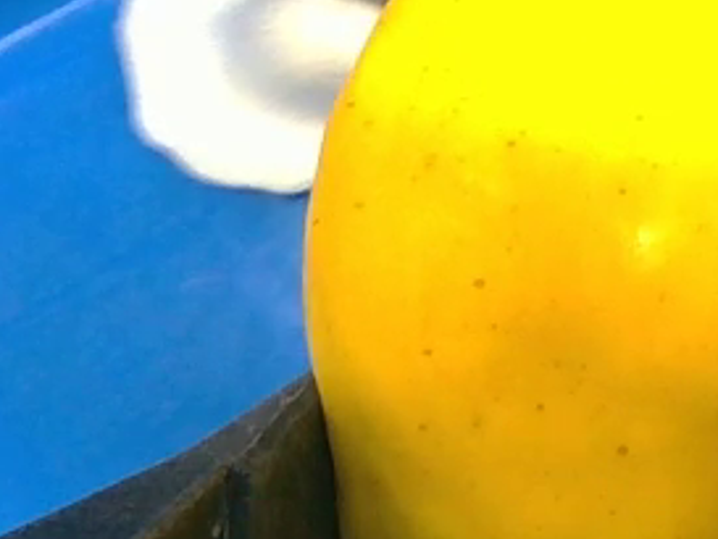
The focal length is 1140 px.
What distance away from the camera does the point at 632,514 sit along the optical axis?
0.11 m

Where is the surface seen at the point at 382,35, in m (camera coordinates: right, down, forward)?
(0.003, -0.025, 0.126)

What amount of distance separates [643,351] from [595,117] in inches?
0.91

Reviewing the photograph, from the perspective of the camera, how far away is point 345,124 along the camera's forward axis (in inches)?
4.90

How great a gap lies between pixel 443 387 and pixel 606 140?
1.15 inches

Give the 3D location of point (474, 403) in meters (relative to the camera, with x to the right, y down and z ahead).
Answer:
(0.012, 0.013, 0.113)

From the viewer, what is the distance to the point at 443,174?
0.370 feet

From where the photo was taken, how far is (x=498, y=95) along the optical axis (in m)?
0.11

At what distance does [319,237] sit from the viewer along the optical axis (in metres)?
0.13

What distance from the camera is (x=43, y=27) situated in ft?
1.06

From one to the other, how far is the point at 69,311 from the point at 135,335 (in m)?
0.02

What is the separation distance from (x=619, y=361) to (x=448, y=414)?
18mm

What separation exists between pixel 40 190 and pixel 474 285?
9.11 inches

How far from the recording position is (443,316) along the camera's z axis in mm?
113

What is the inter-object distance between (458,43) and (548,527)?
0.05 meters

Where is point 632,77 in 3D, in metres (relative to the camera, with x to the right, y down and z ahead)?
(0.026, -0.019, 0.108)

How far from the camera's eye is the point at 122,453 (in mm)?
319

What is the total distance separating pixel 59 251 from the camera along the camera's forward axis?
322mm
